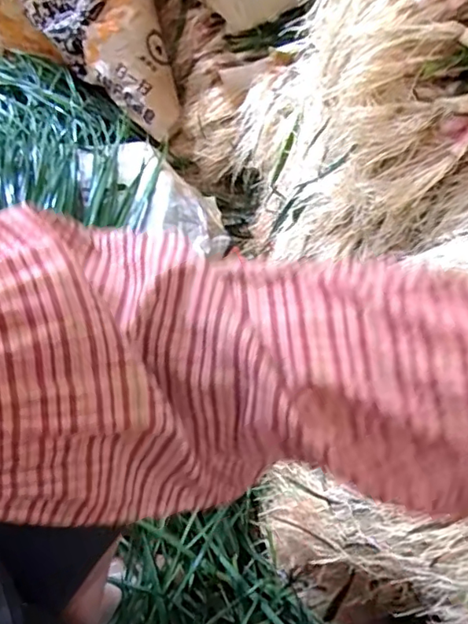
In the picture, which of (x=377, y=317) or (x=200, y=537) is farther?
(x=200, y=537)

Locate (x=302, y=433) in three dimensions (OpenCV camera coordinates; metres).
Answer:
(0.021, 0.042, 0.187)

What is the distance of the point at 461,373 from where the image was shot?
18.1 cm

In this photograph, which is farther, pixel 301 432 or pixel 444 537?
pixel 444 537

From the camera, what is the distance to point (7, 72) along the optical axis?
1.117 m

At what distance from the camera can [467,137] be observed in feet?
1.747

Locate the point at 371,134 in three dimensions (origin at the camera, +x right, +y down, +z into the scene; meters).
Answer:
(0.125, -0.165, 0.560)

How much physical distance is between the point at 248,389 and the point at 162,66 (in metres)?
1.077

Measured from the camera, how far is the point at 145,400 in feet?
0.632

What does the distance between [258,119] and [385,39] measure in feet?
1.395

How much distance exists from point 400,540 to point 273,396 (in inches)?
13.64

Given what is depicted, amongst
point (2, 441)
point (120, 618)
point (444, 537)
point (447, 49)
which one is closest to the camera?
point (2, 441)

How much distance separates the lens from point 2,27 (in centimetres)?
115.5

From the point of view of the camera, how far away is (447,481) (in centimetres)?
20.8

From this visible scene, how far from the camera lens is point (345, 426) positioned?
19.8 centimetres

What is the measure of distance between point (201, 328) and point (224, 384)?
0.073ft

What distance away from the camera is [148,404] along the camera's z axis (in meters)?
0.193

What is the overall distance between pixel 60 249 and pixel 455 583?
40.9 cm

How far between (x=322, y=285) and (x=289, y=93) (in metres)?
0.747

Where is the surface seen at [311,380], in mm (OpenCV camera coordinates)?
(24, 24, 188)

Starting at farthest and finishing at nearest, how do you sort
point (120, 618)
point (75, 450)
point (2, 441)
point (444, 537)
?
point (120, 618), point (444, 537), point (75, 450), point (2, 441)

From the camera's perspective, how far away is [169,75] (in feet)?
3.797
